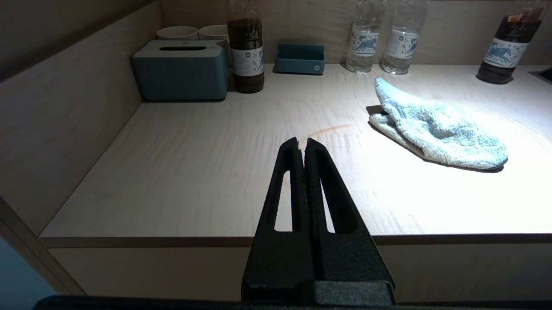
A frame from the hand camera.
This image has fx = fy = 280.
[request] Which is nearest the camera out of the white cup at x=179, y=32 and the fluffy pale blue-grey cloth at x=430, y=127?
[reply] The fluffy pale blue-grey cloth.
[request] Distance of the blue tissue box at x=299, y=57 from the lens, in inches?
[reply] 26.5 inches.
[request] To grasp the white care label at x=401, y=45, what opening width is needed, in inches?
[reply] 2.4 inches.
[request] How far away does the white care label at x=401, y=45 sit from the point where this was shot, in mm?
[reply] 626 millimeters.
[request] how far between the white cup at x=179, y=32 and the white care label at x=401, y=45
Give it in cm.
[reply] 49.5 centimeters.
